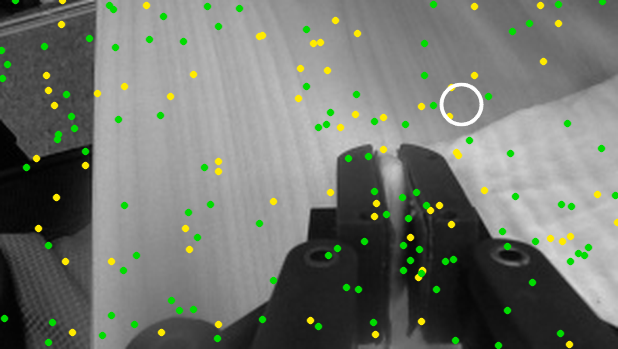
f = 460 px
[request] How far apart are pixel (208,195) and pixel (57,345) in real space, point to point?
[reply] approximately 12.1 cm
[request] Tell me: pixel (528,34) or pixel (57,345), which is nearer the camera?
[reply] pixel (528,34)
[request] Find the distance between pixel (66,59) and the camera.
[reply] approximately 109.2 cm
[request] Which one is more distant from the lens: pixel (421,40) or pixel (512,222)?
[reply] pixel (421,40)
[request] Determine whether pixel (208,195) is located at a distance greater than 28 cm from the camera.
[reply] no
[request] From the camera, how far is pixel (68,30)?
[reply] approximately 113.4 cm
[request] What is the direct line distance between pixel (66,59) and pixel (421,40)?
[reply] approximately 114.9 cm
